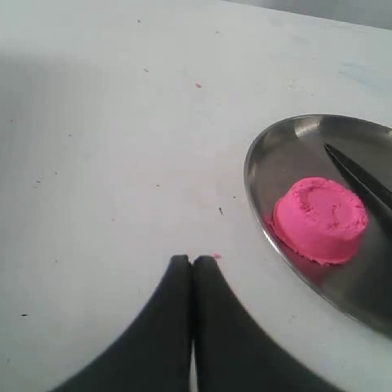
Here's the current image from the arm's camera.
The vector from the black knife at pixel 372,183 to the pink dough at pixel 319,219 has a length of 4.9 in.
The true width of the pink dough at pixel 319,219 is 2.8 in.
